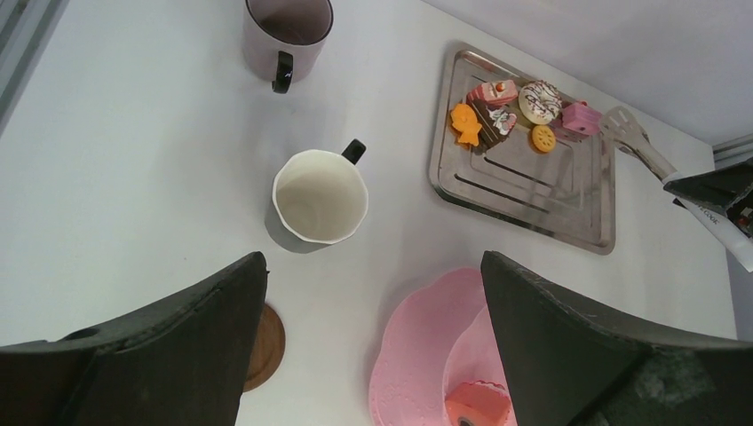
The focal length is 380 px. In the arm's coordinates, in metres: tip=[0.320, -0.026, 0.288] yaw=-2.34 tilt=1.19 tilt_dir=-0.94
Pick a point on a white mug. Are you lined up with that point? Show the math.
White mug: pixel (321, 197)
Where the gripper would land if lowered straight down: (273, 299)
Gap right in the picture: about 0.036 m
Gap up in the picture: about 0.103 m
Picture right, in the arm's axes = (cos(yaw), sin(yaw)) = (cos(-2.34), sin(-2.34)) = (-0.696, -0.718)
Picture up, in the arm's axes = (-sin(yaw), cos(yaw)) = (0.718, -0.696)
Move = gap right * picture right + gap up * picture up = 0.036 * (-0.696, -0.718) + 0.103 * (0.718, -0.696) = (0.049, -0.098) m
Target = tip + move = (0.320, -0.026) + (0.049, -0.098) = (0.369, -0.124) m
Distance to move = sqrt(0.049^2 + (-0.098)^2) = 0.110 m
Lined up (within 0.02 m)? 0.110 >= 0.02, so no
